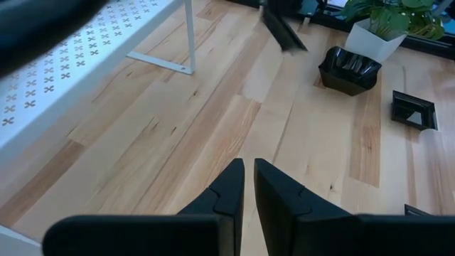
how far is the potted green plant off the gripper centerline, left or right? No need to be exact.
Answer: Close to 10 inches to the right.
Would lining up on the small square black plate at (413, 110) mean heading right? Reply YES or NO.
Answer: YES
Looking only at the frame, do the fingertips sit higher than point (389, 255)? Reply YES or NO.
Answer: YES.
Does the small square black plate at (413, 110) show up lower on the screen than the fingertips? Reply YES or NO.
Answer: NO.
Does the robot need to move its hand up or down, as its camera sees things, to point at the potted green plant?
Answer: Up, in its own frame.
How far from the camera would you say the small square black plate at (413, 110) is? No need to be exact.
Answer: Approximately 14 inches.
